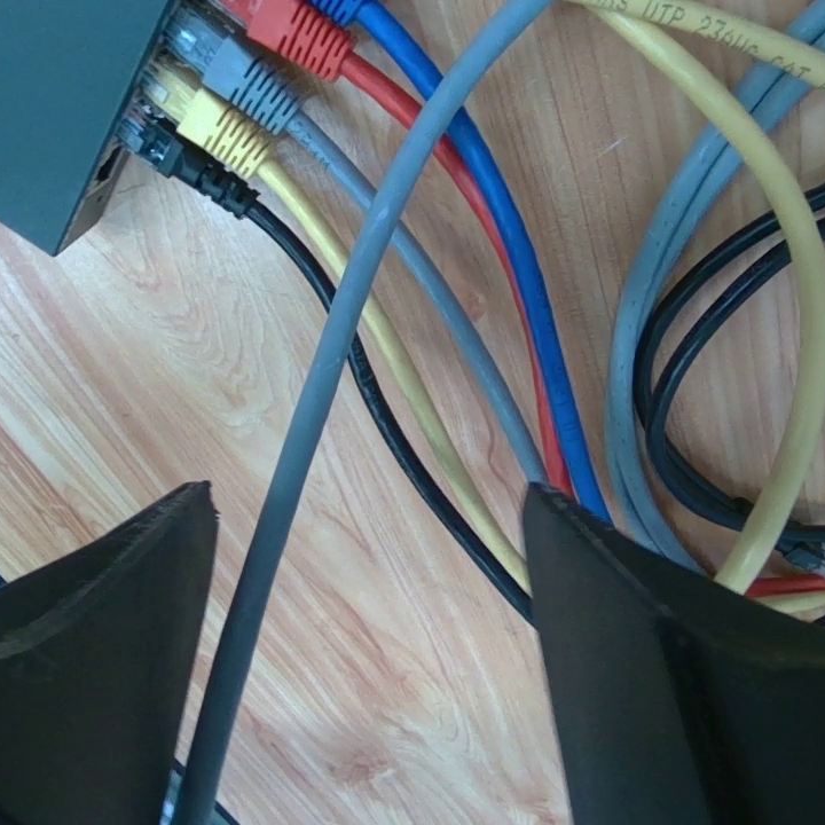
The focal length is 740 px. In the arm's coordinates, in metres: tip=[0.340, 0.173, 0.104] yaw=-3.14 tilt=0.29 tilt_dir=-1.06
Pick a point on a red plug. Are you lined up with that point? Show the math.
Red plug: at (299, 38)
Going straight down, the gripper lands at: (411, 295)
Gap right in the image ~ -0.025 m
Gap up in the image ~ 0.073 m
Image right, in the arm's axes = (cos(yaw), sin(yaw)) = (cos(-3.14), sin(-3.14)) = (-1.000, -0.002)
Image up, in the arm's axes = (-sin(yaw), cos(yaw)) = (0.002, -1.000)
Move = gap right * image right + gap up * image up = -0.025 * (-1.000, -0.002) + 0.073 * (0.002, -1.000) = (0.025, -0.073) m
Target = tip + move = (0.340, 0.173) + (0.025, -0.073) = (0.365, 0.100) m
Distance to move = sqrt(0.025**2 + (-0.073)**2) = 0.077 m
Lined up (within 0.02 m)? 0.077 >= 0.02, so no
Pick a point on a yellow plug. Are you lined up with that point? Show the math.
Yellow plug: at (212, 122)
Going straight down, the gripper lands at: (411, 295)
Gap right in the image ~ -0.048 m
Gap up in the image ~ 0.053 m
Image right, in the arm's axes = (cos(yaw), sin(yaw)) = (cos(-3.14), sin(-3.14)) = (-1.000, -0.002)
Image up, in the arm's axes = (-sin(yaw), cos(yaw)) = (0.002, -1.000)
Move = gap right * image right + gap up * image up = -0.048 * (-1.000, -0.002) + 0.053 * (0.002, -1.000) = (0.048, -0.053) m
Target = tip + move = (0.340, 0.173) + (0.048, -0.053) = (0.388, 0.120) m
Distance to move = sqrt(0.048**2 + (-0.053)**2) = 0.072 m
Lined up (within 0.02 m)? 0.072 >= 0.02, so no
